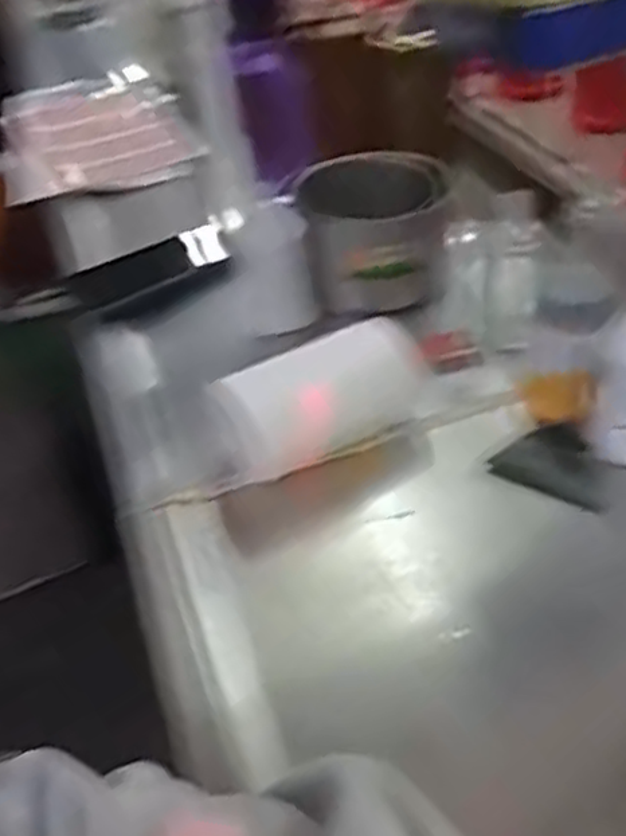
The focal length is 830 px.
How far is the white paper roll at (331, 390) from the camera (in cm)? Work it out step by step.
Endpoints: (222, 440), (422, 356)
Actual size: about 15.7 cm
Size in pixels = sqrt((422 - 222)^2 + (440 - 356)^2) = 217 px
Depth = focal length * actual size / size in pixels = 830 * 15.7 / 217 = 60.1 cm
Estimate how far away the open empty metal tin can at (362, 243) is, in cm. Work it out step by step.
Endpoints: (372, 151), (372, 315)
Actual size: about 14.7 cm
Size in pixels = 315 - 151 = 164 px
Depth = focal length * actual size / size in pixels = 830 * 14.7 / 164 = 74.4 cm
